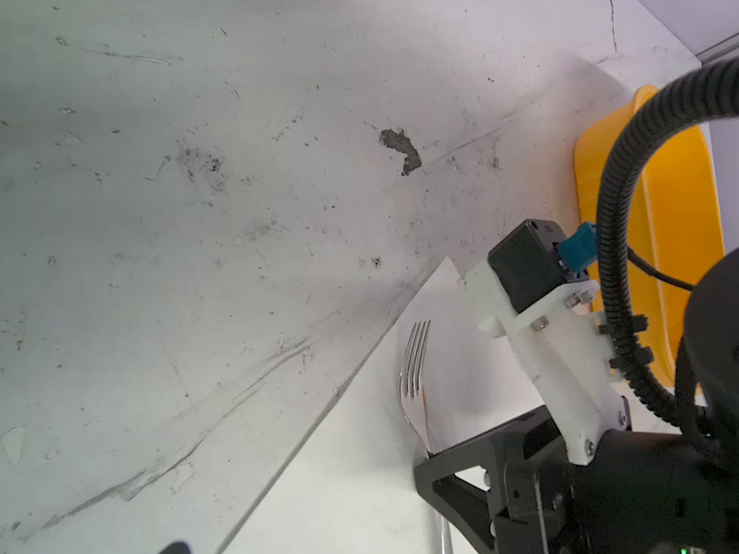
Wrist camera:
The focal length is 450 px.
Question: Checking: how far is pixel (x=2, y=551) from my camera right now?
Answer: roughly 163 mm

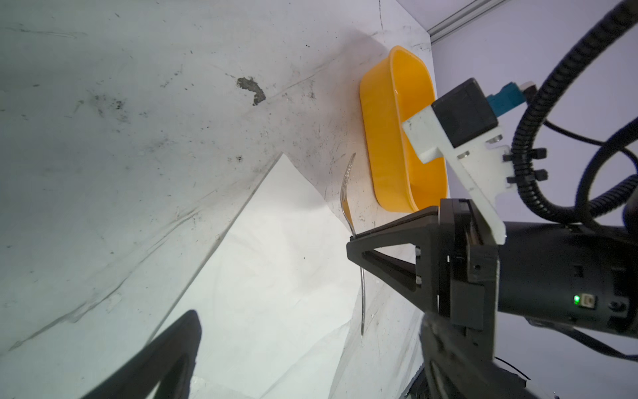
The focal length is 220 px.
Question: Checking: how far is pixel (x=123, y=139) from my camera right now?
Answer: roughly 162 mm

